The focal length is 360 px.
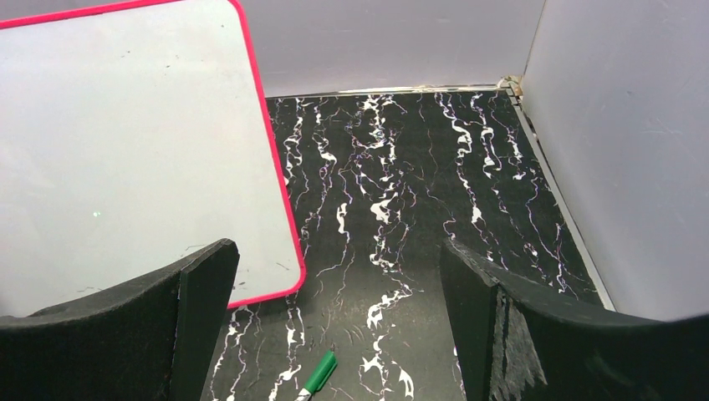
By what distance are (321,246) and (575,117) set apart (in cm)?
39.0

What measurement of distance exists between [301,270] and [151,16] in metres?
0.270

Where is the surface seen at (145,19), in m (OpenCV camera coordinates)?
(-0.182, -0.161, 0.311)

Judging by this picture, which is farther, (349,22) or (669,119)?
(349,22)

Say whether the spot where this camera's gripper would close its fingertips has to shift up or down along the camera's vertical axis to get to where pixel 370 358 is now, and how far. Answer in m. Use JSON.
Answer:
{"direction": "down", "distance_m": 0.137}

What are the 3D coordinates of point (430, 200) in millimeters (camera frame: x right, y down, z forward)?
(103, -6, 499)

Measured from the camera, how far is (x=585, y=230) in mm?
455

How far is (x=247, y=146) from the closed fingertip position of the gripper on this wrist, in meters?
0.229

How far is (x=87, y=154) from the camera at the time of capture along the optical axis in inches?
12.68

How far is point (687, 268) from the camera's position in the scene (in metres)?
0.320

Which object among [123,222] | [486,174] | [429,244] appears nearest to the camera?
[123,222]

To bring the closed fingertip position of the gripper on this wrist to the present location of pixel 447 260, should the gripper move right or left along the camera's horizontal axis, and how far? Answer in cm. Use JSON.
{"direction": "right", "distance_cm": 4.3}

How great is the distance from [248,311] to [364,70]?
1.610 feet

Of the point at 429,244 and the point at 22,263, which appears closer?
the point at 22,263

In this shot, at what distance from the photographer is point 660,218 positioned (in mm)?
349

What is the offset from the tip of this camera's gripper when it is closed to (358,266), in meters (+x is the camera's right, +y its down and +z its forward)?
(0.012, 0.057, 0.286)

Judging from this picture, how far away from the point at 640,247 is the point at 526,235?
114 millimetres

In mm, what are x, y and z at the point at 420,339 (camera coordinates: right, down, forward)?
(68, 140, 373)

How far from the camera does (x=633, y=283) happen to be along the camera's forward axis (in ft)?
1.258

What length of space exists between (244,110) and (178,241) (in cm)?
14.2

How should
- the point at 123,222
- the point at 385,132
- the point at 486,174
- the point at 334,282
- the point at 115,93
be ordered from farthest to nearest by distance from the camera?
1. the point at 385,132
2. the point at 486,174
3. the point at 334,282
4. the point at 123,222
5. the point at 115,93

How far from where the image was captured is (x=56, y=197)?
32.4 centimetres

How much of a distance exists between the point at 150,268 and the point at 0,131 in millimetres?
168

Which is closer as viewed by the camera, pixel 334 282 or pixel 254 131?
pixel 254 131

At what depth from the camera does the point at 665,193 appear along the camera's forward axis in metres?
0.343

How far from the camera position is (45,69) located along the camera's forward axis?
12.00 inches

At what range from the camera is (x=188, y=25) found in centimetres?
31.8
